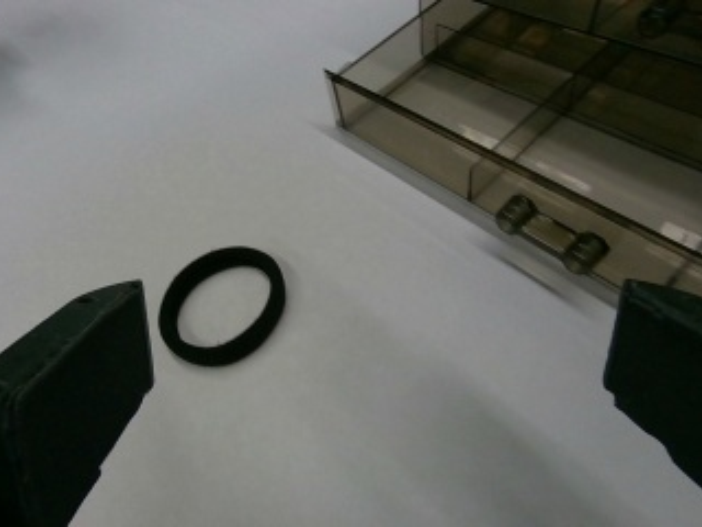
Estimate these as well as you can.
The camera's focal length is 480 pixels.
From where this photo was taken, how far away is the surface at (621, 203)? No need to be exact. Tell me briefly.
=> Roughly 18 cm.
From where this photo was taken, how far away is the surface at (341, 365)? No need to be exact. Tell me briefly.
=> Roughly 16 cm.
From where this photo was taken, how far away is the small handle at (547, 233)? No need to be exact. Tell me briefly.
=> Roughly 16 cm.
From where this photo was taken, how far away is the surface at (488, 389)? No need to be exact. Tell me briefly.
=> Roughly 14 cm.
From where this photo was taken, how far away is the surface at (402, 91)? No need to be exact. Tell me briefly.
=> Roughly 24 cm.
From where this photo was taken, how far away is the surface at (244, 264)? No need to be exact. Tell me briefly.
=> Roughly 18 cm.
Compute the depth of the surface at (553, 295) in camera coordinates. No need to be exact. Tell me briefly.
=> Its depth is about 16 cm.
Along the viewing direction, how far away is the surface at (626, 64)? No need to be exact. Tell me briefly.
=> 19 cm or so.
